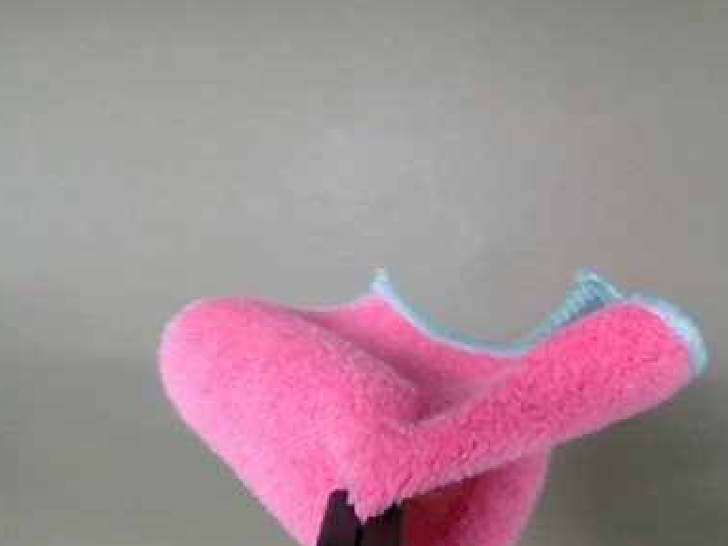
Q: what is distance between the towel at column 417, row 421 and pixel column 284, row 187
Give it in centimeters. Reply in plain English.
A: Measured in 3D, the distance from the towel at column 417, row 421 to pixel column 284, row 187 is 34.8 centimeters.
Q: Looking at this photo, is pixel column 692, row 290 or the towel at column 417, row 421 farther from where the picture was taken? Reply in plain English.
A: Checking pixel column 692, row 290 against the towel at column 417, row 421, the farther from the camera turns out to be pixel column 692, row 290.
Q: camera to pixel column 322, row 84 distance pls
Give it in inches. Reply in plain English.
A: Pixel column 322, row 84 is at a depth of 19.4 inches.
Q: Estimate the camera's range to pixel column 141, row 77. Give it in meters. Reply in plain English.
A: The distance from the camera to pixel column 141, row 77 is 0.527 meters.
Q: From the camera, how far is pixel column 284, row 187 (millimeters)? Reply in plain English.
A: The distance between the lens and pixel column 284, row 187 is 497 millimeters.
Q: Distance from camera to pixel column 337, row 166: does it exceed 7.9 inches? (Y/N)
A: Y
